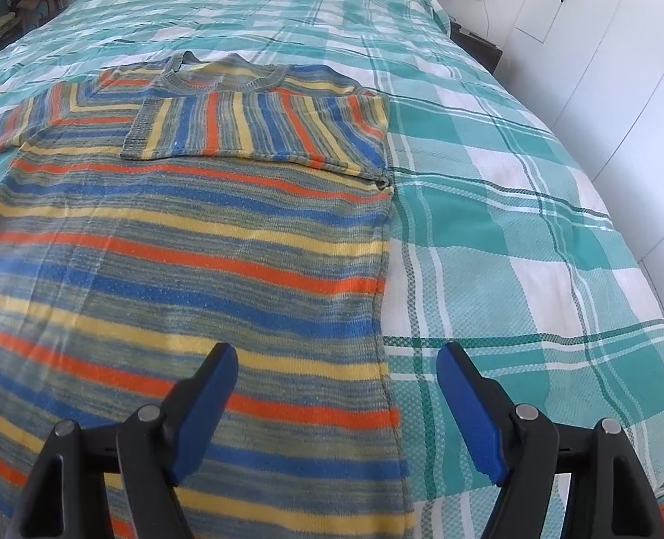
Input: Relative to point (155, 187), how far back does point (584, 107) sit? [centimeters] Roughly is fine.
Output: 70
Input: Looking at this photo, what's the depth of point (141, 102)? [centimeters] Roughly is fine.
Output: 27
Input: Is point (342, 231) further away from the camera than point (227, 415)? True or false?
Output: true
